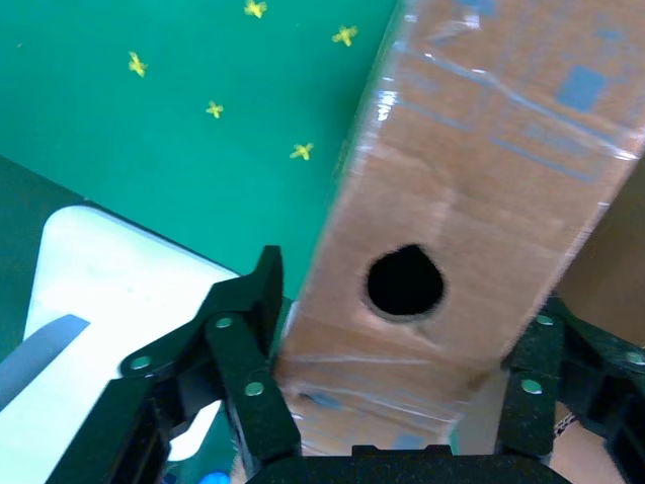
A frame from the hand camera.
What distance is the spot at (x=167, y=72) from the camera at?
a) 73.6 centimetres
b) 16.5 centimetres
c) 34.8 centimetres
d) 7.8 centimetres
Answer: c
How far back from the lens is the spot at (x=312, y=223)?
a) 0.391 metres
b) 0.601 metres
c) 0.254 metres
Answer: a
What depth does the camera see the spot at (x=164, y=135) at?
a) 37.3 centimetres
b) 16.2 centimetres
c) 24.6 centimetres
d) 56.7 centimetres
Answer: a
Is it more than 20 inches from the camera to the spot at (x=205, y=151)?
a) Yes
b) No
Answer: b
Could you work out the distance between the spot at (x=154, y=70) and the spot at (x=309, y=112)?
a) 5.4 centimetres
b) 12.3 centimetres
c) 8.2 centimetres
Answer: b
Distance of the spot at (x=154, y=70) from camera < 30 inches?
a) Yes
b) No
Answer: a
